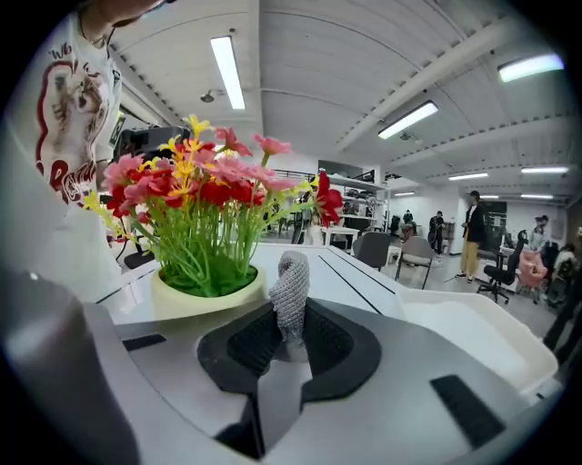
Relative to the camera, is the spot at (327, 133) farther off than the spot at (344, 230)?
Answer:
Yes.
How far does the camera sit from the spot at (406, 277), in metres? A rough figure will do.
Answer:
2.1m.
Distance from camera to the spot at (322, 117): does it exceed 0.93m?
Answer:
Yes.
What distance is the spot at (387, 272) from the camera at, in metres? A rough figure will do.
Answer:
2.4m.
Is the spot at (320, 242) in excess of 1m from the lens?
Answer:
Yes.
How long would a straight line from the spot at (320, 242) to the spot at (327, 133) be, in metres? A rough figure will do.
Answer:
2.6m.
